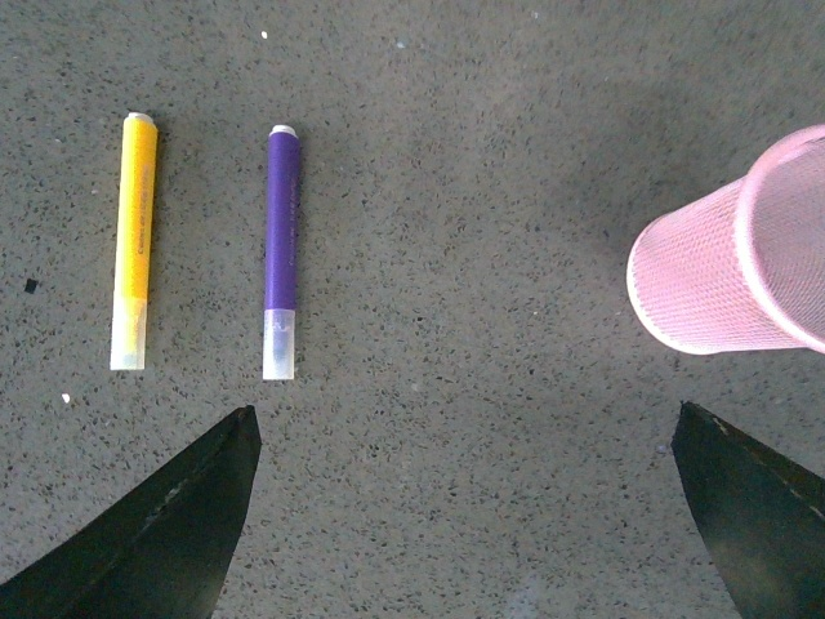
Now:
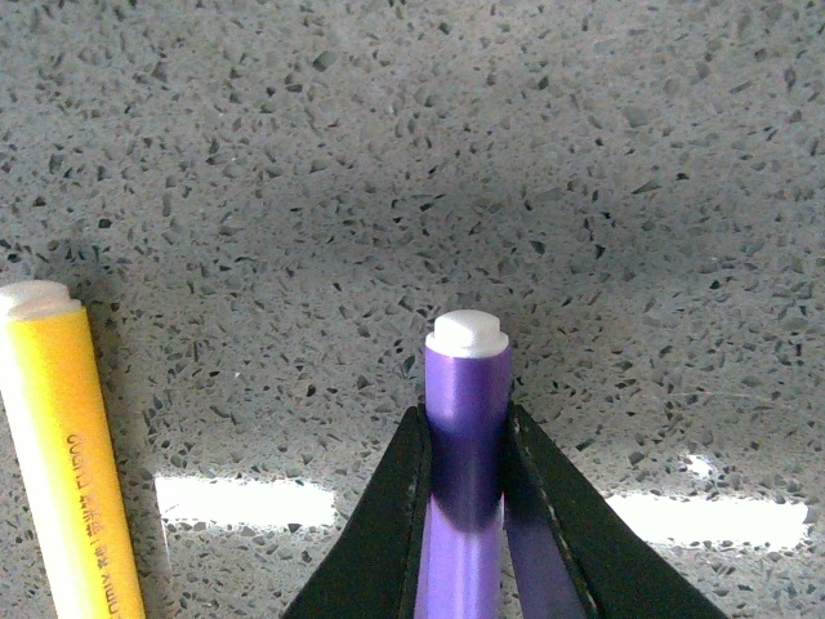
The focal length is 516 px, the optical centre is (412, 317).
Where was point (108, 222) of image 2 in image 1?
[172, 105]
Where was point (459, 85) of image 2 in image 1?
[303, 72]
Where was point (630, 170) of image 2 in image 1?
[359, 101]
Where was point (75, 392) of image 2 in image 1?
[149, 153]
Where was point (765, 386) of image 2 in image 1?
[410, 175]
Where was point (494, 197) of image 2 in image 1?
[313, 106]
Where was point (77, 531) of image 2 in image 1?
[136, 205]
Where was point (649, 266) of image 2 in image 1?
[366, 131]
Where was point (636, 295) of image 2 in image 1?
[362, 141]
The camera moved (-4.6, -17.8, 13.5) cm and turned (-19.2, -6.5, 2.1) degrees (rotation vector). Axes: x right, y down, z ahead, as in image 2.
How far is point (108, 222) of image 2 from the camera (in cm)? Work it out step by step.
Same point in image 1: (172, 105)
Lens distortion: small
Corrected for the turn = (172, 105) rotated by (19.2, 6.5, -2.1) degrees = (184, -110)
Disparity in y = -110 - 222 = -332 px
Pixels from centre = -110 - 317 = -427 px
Depth = (focal length · move down - pixels from centre · move ahead) / disparity = (516 · (-17.8) - (-427) · 13.5) / (-332) = (-9184.8 - (-5764.5)) / (-332) = -3420.3 / (-332) = 10.3 cm
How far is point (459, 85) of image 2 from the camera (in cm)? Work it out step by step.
Same point in image 1: (303, 72)
Lens distortion: small
Corrected for the turn = (303, 72) rotated by (19.2, 6.5, -2.1) degrees = (329, -178)
Disparity in y = -178 - 85 = -263 px
Pixels from centre = -178 - 317 = -495 px
Depth = (focal length · move down - pixels from centre · move ahead) / disparity = (516 · (-17.8) - (-495) · 13.5) / (-263) = (-9184.8 - (-6682.5)) / (-263) = -2502.3 / (-263) = 9.5 cm
